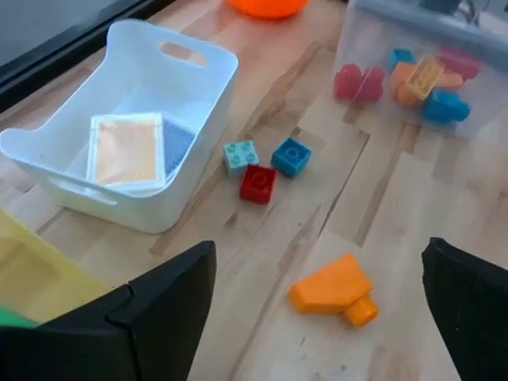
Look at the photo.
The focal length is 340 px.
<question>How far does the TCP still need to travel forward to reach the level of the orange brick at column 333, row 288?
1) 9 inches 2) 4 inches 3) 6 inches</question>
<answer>3</answer>
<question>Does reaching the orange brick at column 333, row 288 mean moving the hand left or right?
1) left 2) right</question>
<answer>2</answer>
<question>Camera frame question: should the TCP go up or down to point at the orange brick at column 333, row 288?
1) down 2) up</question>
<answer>1</answer>
